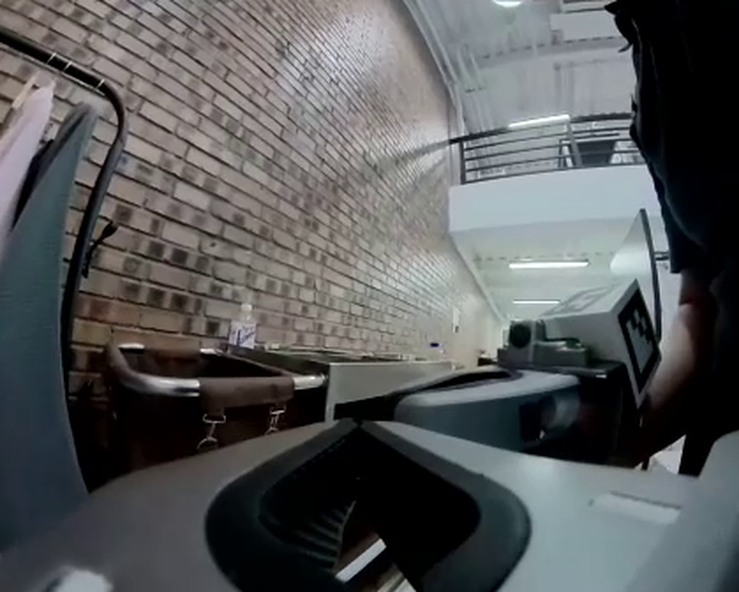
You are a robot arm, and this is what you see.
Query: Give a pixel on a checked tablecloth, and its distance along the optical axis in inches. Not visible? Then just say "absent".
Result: absent
Query: Point to a brown bin, then give the depth in inches. Not visible? Then just say "absent".
Result: <207, 402>, 11.3 inches
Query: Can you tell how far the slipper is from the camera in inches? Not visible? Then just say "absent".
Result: absent
Query: Estimate the true distance between point <470, 191> and the brick wall @ <270, 148>. In inches, please. Not visible? Then just say "absent".
Result: 109.5 inches.
